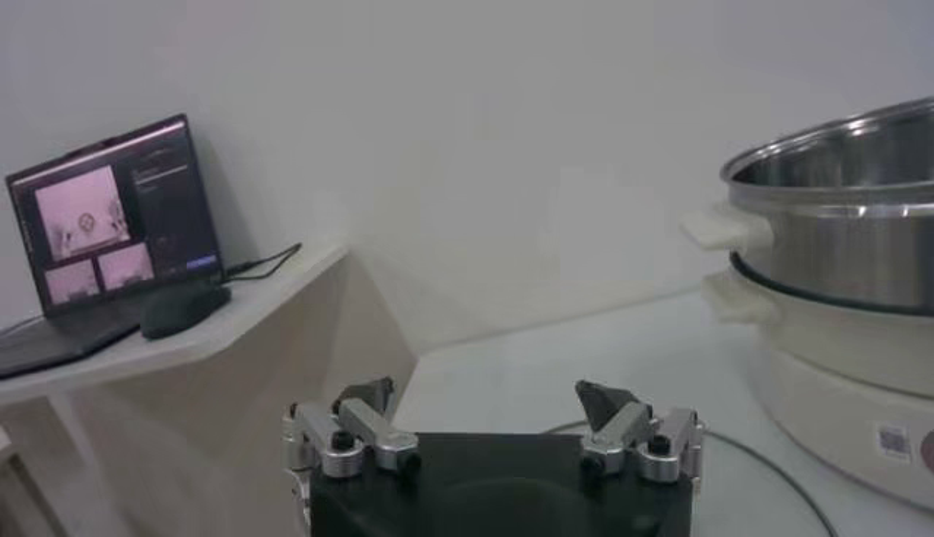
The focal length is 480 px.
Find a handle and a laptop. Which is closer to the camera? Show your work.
Handle: pixel (724, 228), depth ≈ 34.5 cm
Laptop: pixel (111, 202), depth ≈ 75.2 cm
Comparison: 34.5 < 75.2
Closer: handle
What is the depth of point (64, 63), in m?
0.75
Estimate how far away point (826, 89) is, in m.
0.60
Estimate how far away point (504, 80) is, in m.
0.66
